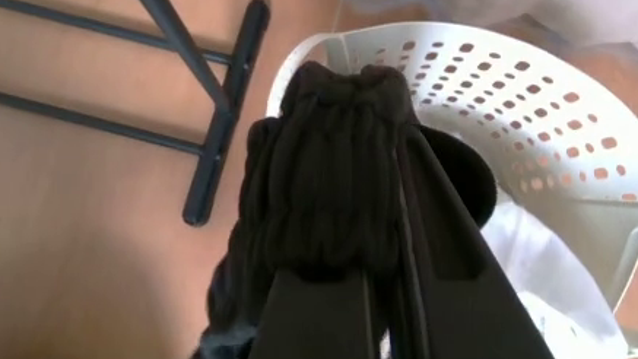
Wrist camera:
How far off is the spot at pixel (152, 199) from whoever took this picture, in millimetres?
Answer: 808 mm
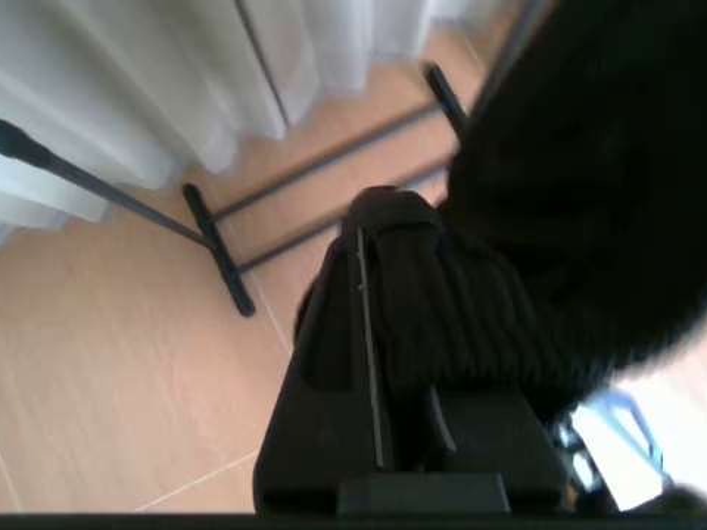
How far off is the spot at pixel (220, 404) from whoever took this picture, in millimetres?
Answer: 1258 mm
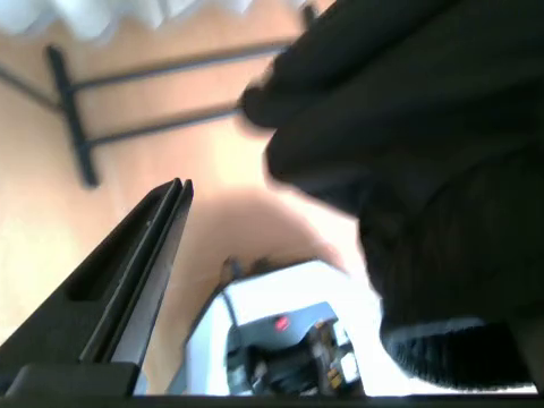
How far off is the spot at pixel (176, 145) from whoever took this picture, in millimetres?
Answer: 1115 mm
